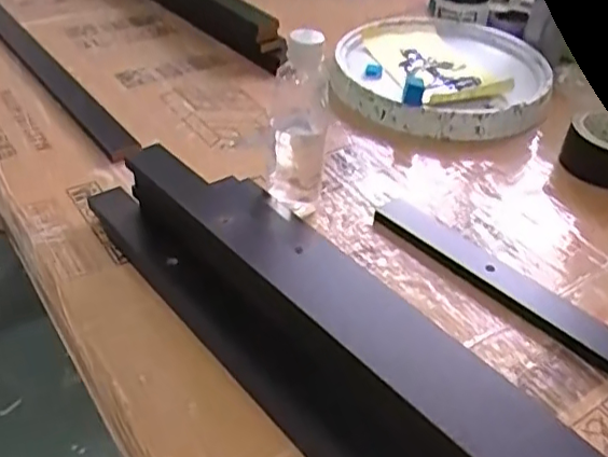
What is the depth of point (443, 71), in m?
0.85
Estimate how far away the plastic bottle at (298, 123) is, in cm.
58.4
